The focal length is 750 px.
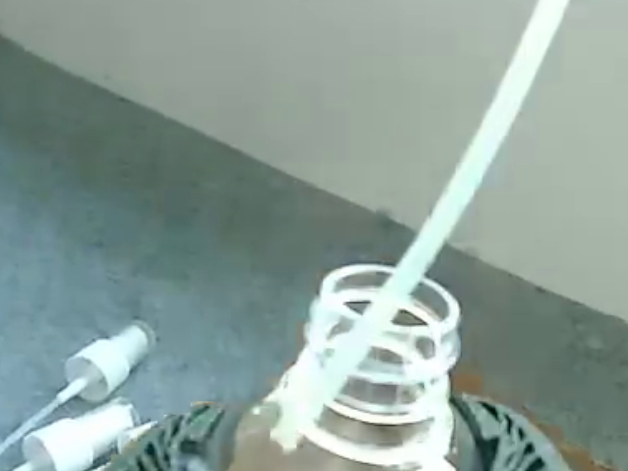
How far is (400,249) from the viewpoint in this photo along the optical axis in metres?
0.47

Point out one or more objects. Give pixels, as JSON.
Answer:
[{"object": "thin white tube", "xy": [492, 135]}]

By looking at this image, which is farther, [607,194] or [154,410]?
[607,194]

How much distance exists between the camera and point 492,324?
0.42 metres

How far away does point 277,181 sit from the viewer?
1.718 ft

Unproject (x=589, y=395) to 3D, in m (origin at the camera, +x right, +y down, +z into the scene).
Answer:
(0.143, 0.083, 0.376)

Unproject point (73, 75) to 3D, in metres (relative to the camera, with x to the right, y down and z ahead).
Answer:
(-0.191, -0.127, 0.620)

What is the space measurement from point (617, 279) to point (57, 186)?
34.5 cm

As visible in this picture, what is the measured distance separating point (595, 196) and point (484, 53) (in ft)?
0.34

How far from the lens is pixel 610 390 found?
38.2 cm

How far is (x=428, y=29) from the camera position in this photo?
44.2cm

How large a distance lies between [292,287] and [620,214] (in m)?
0.19

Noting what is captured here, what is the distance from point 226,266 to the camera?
43.1 centimetres

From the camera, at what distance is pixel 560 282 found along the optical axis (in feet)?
1.47

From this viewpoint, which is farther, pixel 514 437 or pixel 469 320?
pixel 469 320

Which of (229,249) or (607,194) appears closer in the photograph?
(607,194)

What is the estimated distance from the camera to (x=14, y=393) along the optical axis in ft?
1.09

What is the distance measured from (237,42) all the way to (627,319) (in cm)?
31.3
